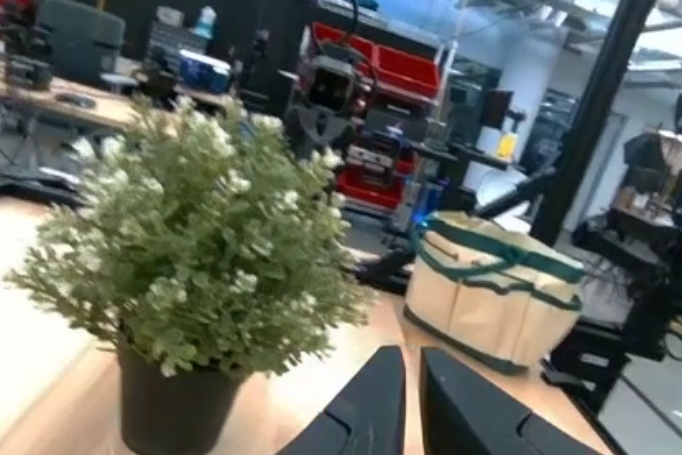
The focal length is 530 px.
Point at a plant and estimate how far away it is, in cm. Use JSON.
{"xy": [188, 268], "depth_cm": 24.1}
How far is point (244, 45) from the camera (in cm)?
425.5
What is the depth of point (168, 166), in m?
0.27
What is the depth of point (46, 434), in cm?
32.8
